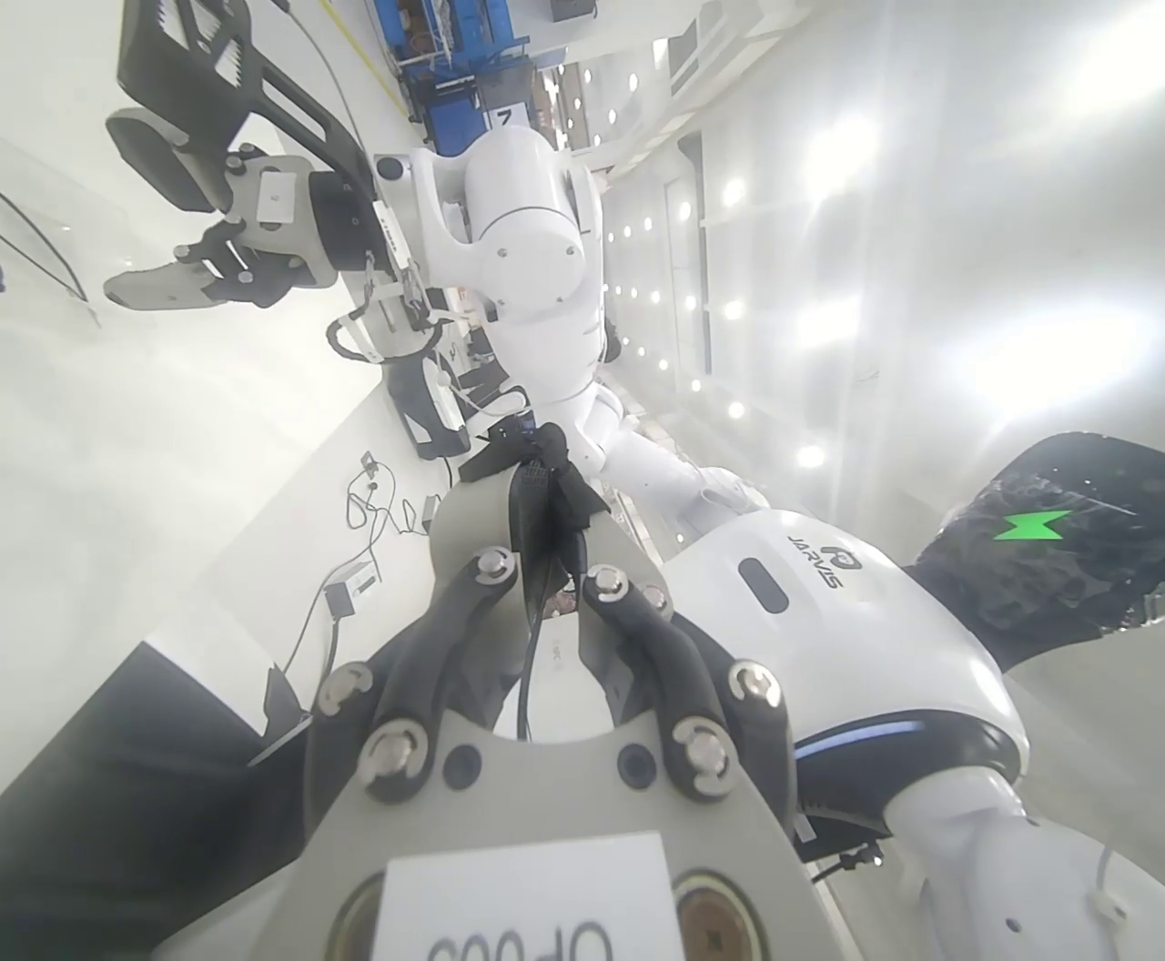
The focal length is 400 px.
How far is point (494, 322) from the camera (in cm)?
33.0
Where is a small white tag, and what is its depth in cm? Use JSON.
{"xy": [596, 899], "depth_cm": 4.7}
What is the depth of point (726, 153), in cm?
469.4
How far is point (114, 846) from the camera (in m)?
0.465
